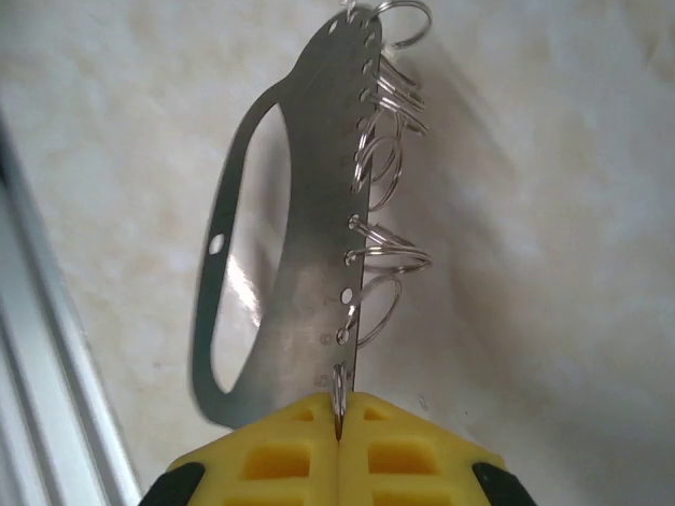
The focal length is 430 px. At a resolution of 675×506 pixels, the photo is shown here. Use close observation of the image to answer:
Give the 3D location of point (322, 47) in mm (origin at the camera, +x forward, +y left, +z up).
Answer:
(143, 5, 69)

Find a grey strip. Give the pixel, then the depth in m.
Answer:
(37, 370), 0.206 m

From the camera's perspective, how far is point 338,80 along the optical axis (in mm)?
134

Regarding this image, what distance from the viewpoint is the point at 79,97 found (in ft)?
0.75

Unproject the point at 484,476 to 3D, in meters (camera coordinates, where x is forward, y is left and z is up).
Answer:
(0.060, -0.021, -0.032)

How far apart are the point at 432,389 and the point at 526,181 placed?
86 millimetres

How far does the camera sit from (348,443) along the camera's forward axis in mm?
69

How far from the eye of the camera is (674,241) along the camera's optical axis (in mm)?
145

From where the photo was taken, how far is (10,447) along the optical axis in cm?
20.3

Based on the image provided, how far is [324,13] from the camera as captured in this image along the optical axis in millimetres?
197

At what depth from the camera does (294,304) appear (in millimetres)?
121

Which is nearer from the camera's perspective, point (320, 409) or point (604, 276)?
point (320, 409)

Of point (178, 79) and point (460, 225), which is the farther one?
point (178, 79)

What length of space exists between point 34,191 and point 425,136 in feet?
0.67

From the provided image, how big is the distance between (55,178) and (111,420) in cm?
12.9

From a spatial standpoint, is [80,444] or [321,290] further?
[80,444]

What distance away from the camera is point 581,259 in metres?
0.15

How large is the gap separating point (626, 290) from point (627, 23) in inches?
4.04

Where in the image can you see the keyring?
(353, 222)
